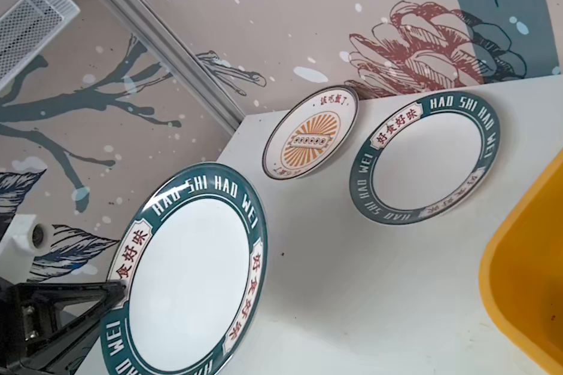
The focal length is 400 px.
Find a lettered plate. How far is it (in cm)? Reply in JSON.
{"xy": [314, 127], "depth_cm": 64.0}
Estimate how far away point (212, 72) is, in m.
0.793
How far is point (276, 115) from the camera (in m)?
0.747
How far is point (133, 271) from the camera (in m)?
0.358
